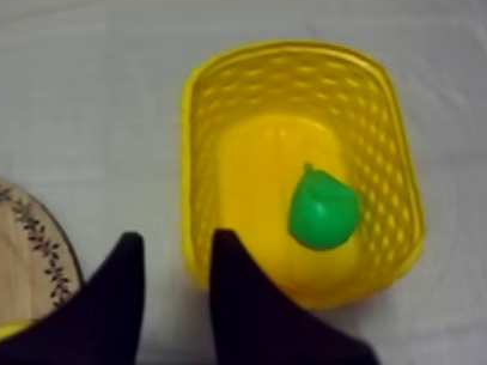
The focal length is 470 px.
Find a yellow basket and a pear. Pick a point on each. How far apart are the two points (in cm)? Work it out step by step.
Yellow basket: at (383, 125), depth ≈ 38.4 cm
Pear: at (326, 208), depth ≈ 38.9 cm
Offset across the image ≈ 8.9 cm
Depth offset = 38.9 - 38.4 = 0.5 cm
Straight-line distance = sqrt(offset across the image^2 + depth offset^2) = sqrt(8.9^2 + 0.5^2) = 8.9 cm
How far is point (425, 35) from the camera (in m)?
0.514
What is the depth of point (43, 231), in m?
0.433
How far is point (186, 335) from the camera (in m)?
0.393
